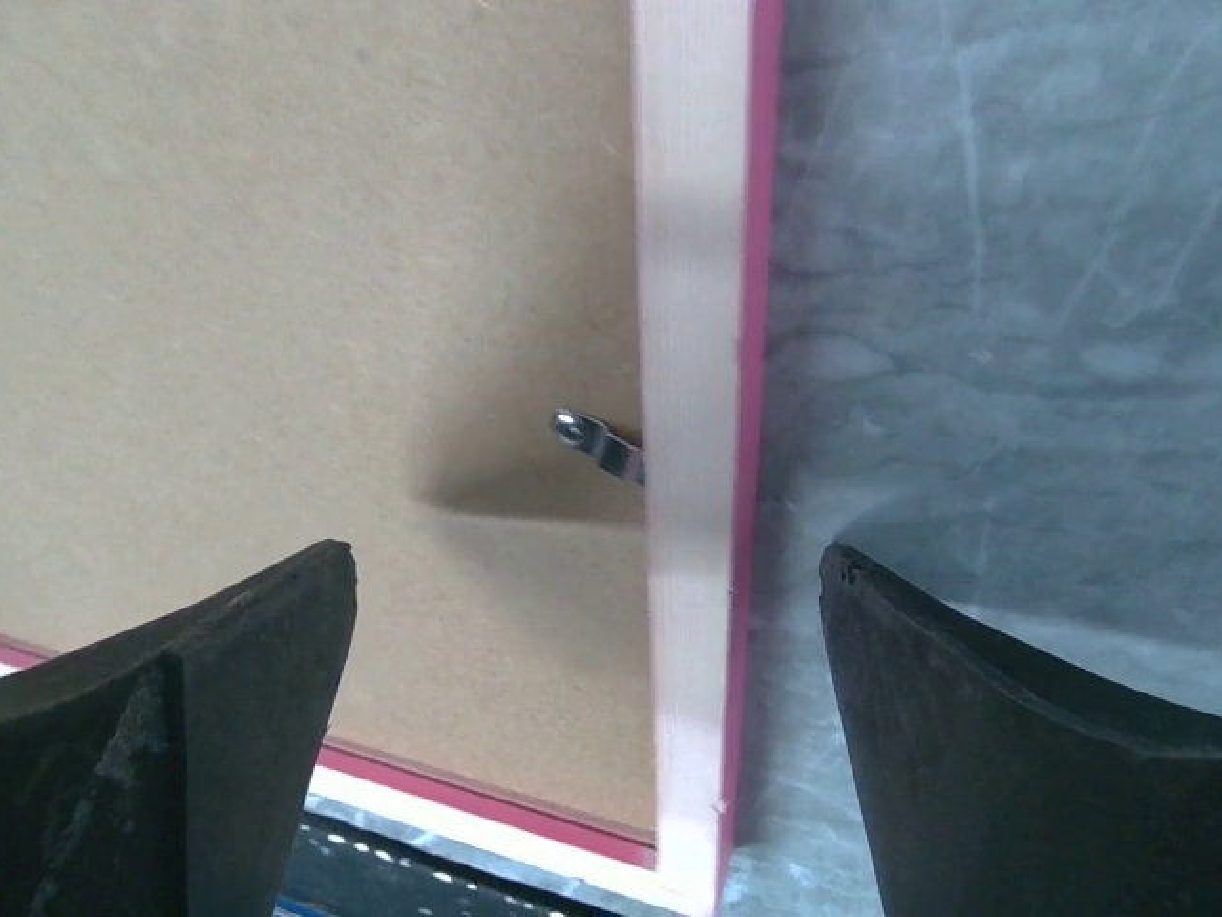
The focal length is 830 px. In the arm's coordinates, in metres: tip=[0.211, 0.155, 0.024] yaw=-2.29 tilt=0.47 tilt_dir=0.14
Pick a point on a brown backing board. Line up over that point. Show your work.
Brown backing board: at (216, 239)
Going straight down, the gripper lands at: (604, 528)
Offset right in the picture ~ -0.075 m
Offset up in the picture ~ 0.048 m
Picture right, in the arm's axes = (cos(yaw), sin(yaw)) = (cos(-2.29), sin(-2.29)) = (-0.659, -0.752)
Picture up, in the arm's axes = (-sin(yaw), cos(yaw)) = (0.752, -0.659)
Move = offset right * picture right + offset up * picture up = -0.075 * (-0.659, -0.752) + 0.048 * (0.752, -0.659) = (0.086, 0.025) m
New position = tip + move = (0.211, 0.155) + (0.086, 0.025) = (0.297, 0.180) m
Distance to move = sqrt(0.086**2 + 0.025**2) = 0.090 m
Lined up to begin with (within 0.02 m)? 0.090 >= 0.02, so no
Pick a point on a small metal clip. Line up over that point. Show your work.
Small metal clip: at (581, 430)
Going straight down, the gripper lands at: (604, 528)
Offset right in the picture ~ -0.004 m
Offset up in the picture ~ 0.021 m
Picture right, in the arm's axes = (cos(yaw), sin(yaw)) = (cos(-2.29), sin(-2.29)) = (-0.659, -0.752)
Picture up, in the arm's axes = (-sin(yaw), cos(yaw)) = (0.752, -0.659)
Move = offset right * picture right + offset up * picture up = -0.004 * (-0.659, -0.752) + 0.021 * (0.752, -0.659) = (0.018, -0.011) m
New position = tip + move = (0.211, 0.155) + (0.018, -0.011) = (0.229, 0.144) m
Distance to move = sqrt(0.018**2 + (-0.011)**2) = 0.021 m
Lined up to begin with (within 0.02 m)? 0.021 >= 0.02, so no
